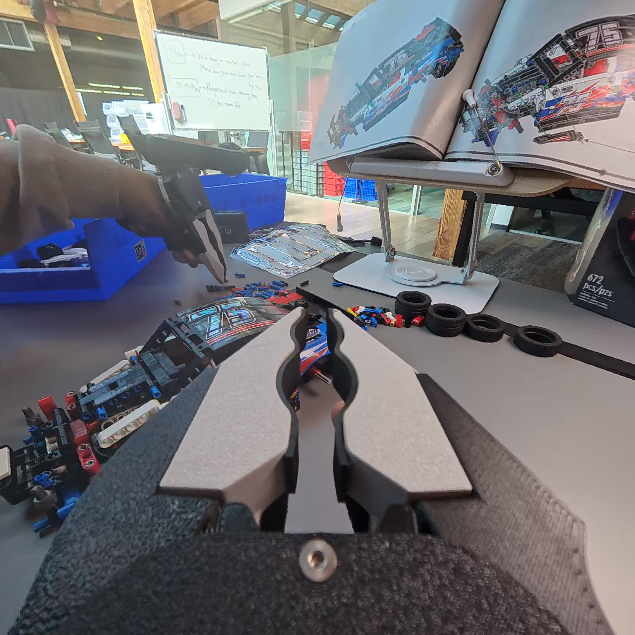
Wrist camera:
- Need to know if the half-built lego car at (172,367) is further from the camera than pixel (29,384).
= no
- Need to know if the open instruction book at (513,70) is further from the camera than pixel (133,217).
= no
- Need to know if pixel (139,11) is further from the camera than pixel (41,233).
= yes
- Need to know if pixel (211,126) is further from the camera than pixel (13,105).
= no
